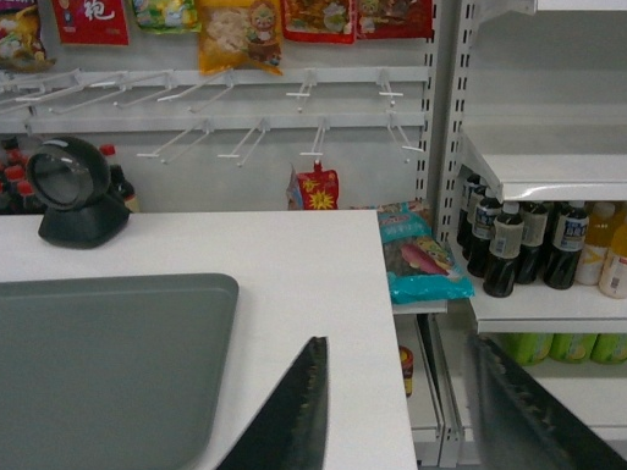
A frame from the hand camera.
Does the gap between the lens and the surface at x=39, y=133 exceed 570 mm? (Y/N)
Y
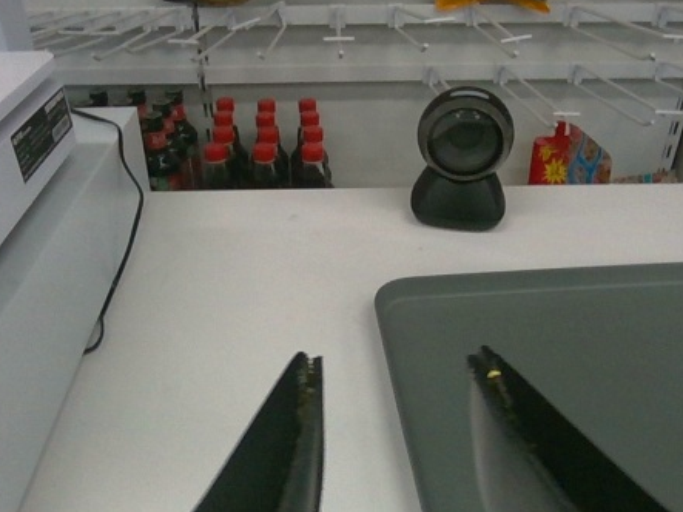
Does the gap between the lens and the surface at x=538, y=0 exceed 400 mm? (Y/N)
Y
